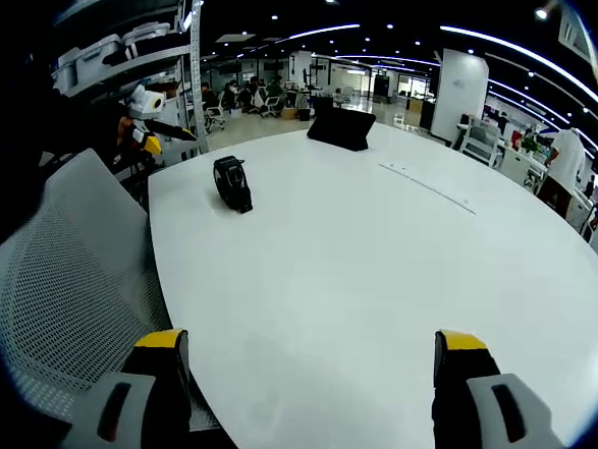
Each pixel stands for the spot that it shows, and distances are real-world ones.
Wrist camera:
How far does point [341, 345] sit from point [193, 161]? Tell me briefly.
About 67.1 centimeters, straight-line.
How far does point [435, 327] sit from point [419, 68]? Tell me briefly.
About 684.2 centimeters, straight-line.
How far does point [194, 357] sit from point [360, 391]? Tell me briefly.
About 17.0 centimeters, straight-line.
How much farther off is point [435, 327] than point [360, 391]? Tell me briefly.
Close to 4.5 centimeters.
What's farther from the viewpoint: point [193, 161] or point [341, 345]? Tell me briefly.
My answer is point [193, 161].
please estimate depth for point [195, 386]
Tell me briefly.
The depth is 15.1 centimeters.
